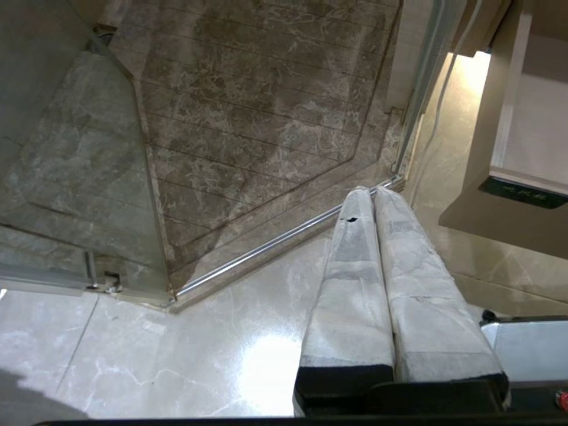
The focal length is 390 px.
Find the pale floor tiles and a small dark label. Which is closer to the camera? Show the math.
Pale floor tiles: at (136, 355), depth ≈ 77.9 cm
Small dark label: at (524, 193), depth ≈ 46.7 cm
Compare the depths: 46.7 < 77.9
Closer: small dark label
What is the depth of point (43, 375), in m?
0.76
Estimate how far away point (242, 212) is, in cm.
84.3
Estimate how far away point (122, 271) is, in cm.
61.0
